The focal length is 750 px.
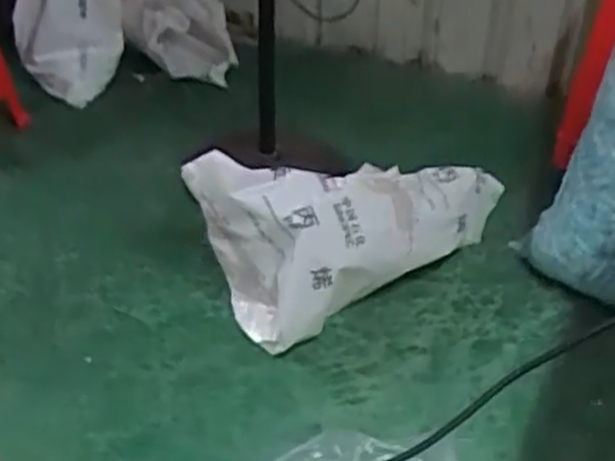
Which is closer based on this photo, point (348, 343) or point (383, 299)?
point (348, 343)

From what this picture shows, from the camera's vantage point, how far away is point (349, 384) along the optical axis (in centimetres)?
138.4

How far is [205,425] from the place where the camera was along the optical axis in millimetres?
1375

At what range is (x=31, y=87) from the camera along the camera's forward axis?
2414mm

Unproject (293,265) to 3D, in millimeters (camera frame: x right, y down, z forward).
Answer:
(-26, 65, 1399)

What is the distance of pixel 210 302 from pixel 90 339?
0.865 feet

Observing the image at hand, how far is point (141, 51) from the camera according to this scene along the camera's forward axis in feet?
7.809

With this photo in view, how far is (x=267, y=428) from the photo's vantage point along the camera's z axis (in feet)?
4.403

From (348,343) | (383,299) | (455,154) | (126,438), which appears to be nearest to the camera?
(126,438)

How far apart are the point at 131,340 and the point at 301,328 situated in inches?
14.42

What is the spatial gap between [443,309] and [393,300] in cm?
10.9

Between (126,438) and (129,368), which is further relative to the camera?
(129,368)

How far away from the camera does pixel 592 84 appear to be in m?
1.664

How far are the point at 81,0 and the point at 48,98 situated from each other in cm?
32.0

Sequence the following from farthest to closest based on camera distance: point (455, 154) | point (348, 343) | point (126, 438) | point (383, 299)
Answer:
point (455, 154), point (383, 299), point (348, 343), point (126, 438)

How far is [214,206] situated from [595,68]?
34.89 inches

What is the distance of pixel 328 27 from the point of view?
233.6cm

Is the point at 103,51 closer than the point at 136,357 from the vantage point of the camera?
No

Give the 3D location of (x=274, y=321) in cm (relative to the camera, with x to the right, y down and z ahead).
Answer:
(-6.3, 17.2, 141.9)

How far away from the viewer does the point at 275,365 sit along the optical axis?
55.23 inches

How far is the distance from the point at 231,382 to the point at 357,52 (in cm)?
120.6

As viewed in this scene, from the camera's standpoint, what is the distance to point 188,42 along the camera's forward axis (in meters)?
2.400

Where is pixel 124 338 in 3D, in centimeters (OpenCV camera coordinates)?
(-37.1, 21.9, 154.7)
